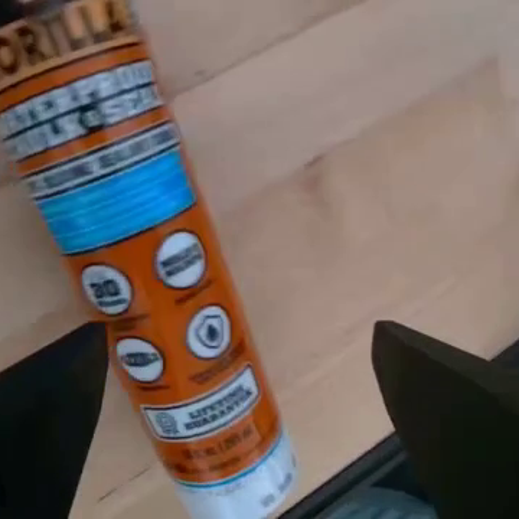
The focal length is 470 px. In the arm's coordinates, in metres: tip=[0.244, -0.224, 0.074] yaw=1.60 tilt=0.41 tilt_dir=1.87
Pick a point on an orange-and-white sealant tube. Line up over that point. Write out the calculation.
Orange-and-white sealant tube: at (58, 55)
Going straight down, the gripper lands at: (198, 308)
Offset right in the image ≈ -0.034 m
Offset up in the image ≈ 0.067 m
Image right, in the arm's axes = (cos(yaw), sin(yaw)) = (cos(1.60), sin(1.60)) = (-0.029, 1.000)
Image up, in the arm's axes = (-sin(yaw), cos(yaw)) = (-1.000, -0.029)
Move = offset right × image right + offset up × image up = -0.034 × (-0.029, 1.000) + 0.067 × (-1.000, -0.029) = (-0.066, -0.036) m
New position = tip + move = (0.244, -0.224) + (-0.066, -0.036) = (0.178, -0.260) m
Distance to move = √((-0.066)² + (-0.036)²) = 0.075 m
Lined up to begin with (within 0.02 m)? 0.075 ≥ 0.02, so no
